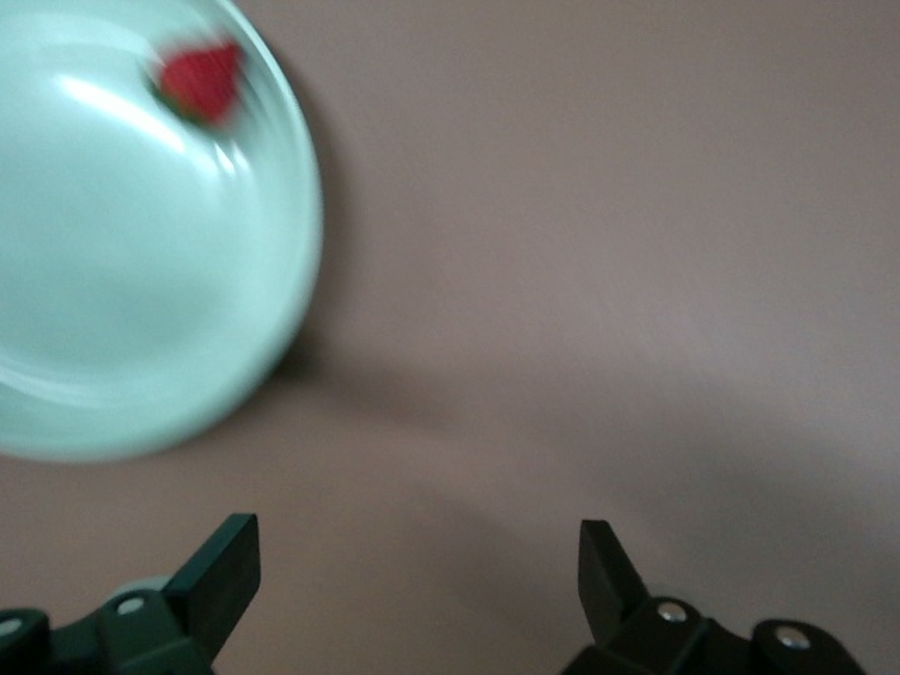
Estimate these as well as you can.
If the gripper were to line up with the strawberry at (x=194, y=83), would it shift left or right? Left, I think.
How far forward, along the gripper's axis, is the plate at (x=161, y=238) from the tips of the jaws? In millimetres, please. Around 67 millimetres forward.
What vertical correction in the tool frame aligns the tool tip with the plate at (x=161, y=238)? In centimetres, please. The gripper's vertical error to the plate at (x=161, y=238), expressed in its own frame, is 10.0 centimetres up.
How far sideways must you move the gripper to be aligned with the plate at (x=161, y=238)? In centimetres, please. Something like 11.0 centimetres to the left.
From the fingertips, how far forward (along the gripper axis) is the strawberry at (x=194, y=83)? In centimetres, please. 4.4 centimetres more.
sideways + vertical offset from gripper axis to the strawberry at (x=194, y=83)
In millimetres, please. It's 83 millimetres to the left and 153 millimetres up in the gripper's frame.
